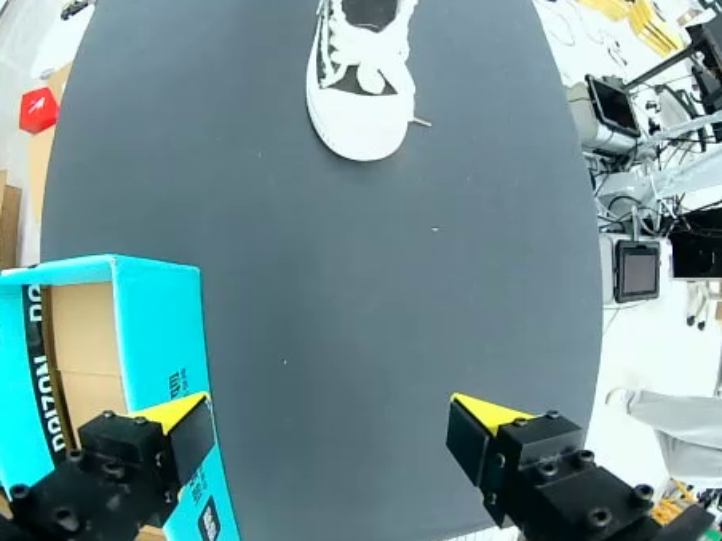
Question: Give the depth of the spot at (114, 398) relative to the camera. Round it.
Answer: The camera is 28cm from the spot at (114, 398).

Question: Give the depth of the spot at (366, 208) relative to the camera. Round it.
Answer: The camera is 32cm from the spot at (366, 208).

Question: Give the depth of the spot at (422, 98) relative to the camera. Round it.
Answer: The camera is 33cm from the spot at (422, 98).

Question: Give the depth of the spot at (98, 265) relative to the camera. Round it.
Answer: The camera is 16cm from the spot at (98, 265).

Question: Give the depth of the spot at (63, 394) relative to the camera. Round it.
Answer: The camera is 26cm from the spot at (63, 394).

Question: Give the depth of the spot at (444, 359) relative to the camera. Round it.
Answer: The camera is 33cm from the spot at (444, 359).

